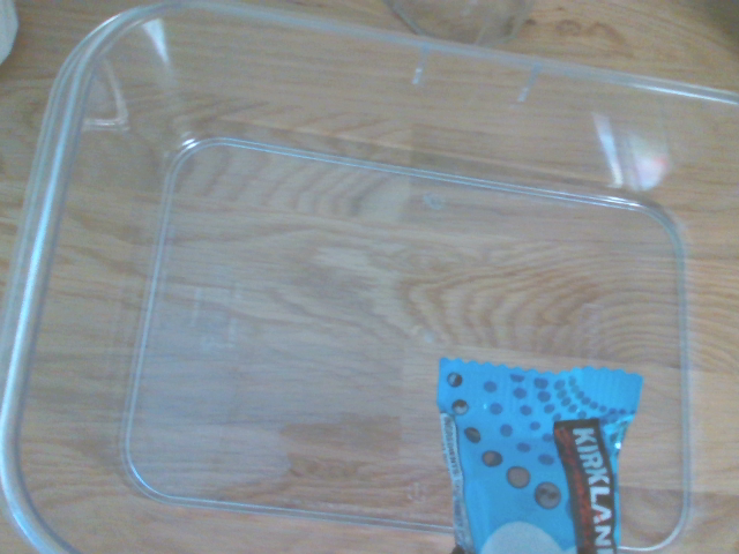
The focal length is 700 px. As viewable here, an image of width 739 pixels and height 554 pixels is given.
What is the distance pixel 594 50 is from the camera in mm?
343

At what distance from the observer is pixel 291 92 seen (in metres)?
0.318

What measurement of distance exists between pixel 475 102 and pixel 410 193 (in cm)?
5.6

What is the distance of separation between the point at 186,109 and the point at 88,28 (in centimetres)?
5.6

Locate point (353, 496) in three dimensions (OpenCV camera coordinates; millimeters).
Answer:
(-7, 90, 278)

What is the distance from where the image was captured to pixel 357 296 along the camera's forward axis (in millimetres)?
298

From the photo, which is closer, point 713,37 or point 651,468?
point 651,468

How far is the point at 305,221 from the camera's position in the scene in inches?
11.95

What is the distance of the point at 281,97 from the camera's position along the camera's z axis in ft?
1.039

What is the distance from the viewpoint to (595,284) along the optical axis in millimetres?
314

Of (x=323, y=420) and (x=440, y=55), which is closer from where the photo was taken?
(x=323, y=420)

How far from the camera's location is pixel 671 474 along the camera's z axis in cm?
29.8

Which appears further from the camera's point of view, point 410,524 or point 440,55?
point 440,55

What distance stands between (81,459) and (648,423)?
231 mm

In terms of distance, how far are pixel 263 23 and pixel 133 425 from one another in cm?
17.6

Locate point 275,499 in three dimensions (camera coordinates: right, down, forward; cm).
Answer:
(-3.7, 8.9, 27.4)

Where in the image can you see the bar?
(534, 462)

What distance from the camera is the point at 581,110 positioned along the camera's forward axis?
33.1cm
